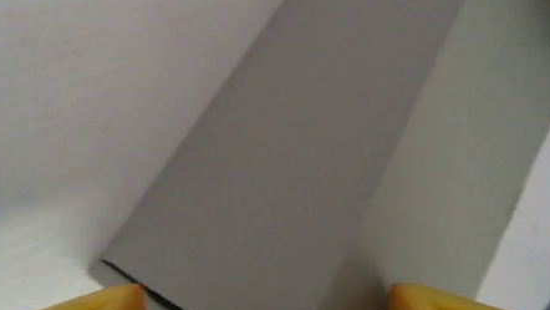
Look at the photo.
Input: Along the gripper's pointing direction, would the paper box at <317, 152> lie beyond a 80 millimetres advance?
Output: nope
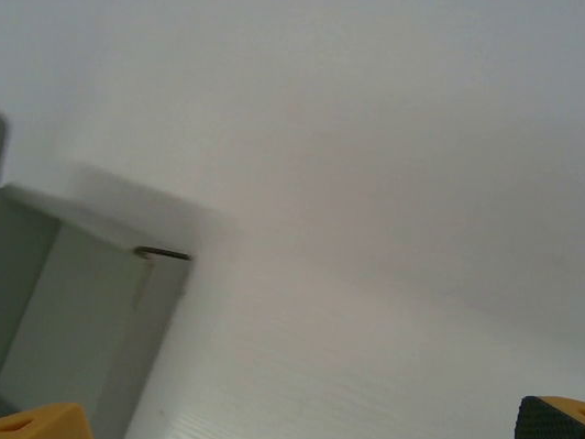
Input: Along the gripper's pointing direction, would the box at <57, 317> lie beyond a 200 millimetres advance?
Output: nope
